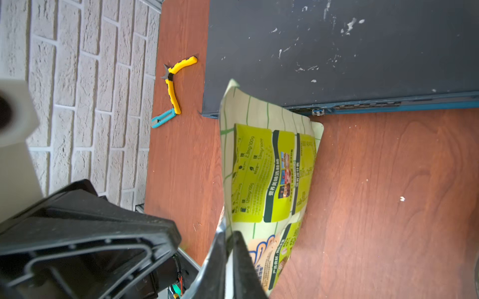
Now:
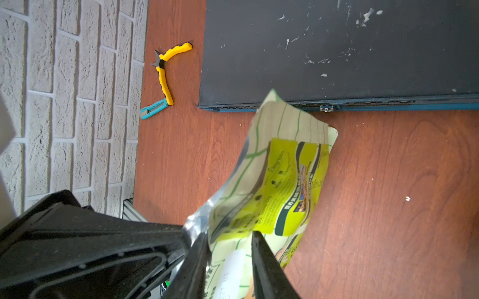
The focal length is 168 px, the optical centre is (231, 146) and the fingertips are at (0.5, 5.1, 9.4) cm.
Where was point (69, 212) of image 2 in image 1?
[80, 196]
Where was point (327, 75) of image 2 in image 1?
[316, 81]
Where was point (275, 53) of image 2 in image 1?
[269, 62]
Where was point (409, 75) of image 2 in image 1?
[391, 78]
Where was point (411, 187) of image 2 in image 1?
[405, 187]
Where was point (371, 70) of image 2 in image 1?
[356, 74]
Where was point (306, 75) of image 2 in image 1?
[298, 82]
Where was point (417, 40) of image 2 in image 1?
[397, 45]
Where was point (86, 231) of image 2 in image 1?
[86, 213]
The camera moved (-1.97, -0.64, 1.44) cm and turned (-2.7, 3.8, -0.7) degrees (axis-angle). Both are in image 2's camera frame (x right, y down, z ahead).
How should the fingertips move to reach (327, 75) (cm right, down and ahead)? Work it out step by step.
Match in image 1: (316, 81)
Lens distortion: small
Without the rotation = (316, 81) rotated by (2.7, -3.8, 0.7) degrees = (305, 75)
Parallax in x = 305 - 327 = -22 px
Pixels from centre = 305 - 231 = 74 px
Depth = (focal length * move right - pixels from centre * move ahead) / parallax = (168 * (-1.97) - 74 * 1.44) / (-22) = (-330.96 - 106.56) / (-22) = -437.52 / (-22) = 19.9 cm
Right of the camera ~ 11.5 cm
Down from the camera ~ -7.9 cm
Offset = (right, down, depth) - fingertips = (11.5, -7.9, 19.9) - (0.5, 5.1, 9.4) = (11.0, -13.0, 10.5) cm
Between the fingers? no
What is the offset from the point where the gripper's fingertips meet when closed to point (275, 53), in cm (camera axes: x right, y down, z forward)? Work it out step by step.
Match in image 1: (269, 62)
Lens distortion: small
Without the rotation = (269, 62) rotated by (2.7, -3.8, 0.7) degrees = (259, 53)
Parallax in x = 259 - 275 = -16 px
Pixels from centre = 259 - 231 = 28 px
Depth = (focal length * move right - pixels from centre * move ahead) / parallax = (168 * (-1.97) - 28 * 1.44) / (-16) = (-330.96 - 40.32) / (-16) = -371.28 / (-16) = 23.2 cm
Right of the camera ~ 6.1 cm
Down from the camera ~ -12.0 cm
Offset = (right, down, depth) - fingertips = (6.1, -12.0, 23.2) - (0.5, 5.1, 9.4) = (5.6, -17.1, 13.8) cm
Between the fingers? no
